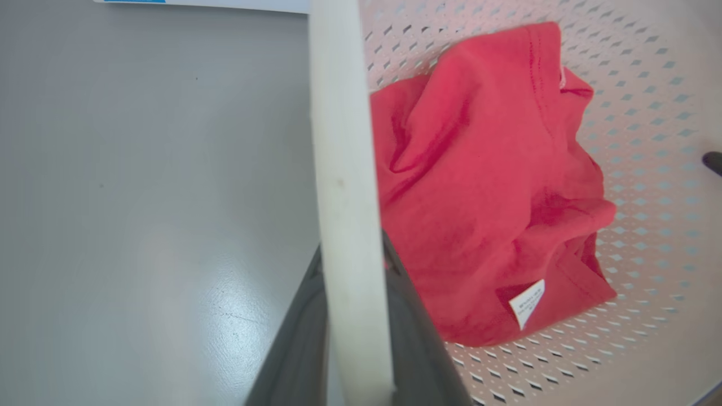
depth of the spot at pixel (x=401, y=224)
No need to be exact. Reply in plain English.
Along the camera's viewing axis, the spot at pixel (x=401, y=224) is 0.15 m out.
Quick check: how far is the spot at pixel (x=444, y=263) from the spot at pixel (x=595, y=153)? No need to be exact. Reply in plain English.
The distance from the spot at pixel (x=444, y=263) to the spot at pixel (x=595, y=153) is 0.15 m.
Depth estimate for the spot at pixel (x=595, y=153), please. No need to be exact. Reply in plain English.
The spot at pixel (x=595, y=153) has a depth from the camera of 0.20 m.
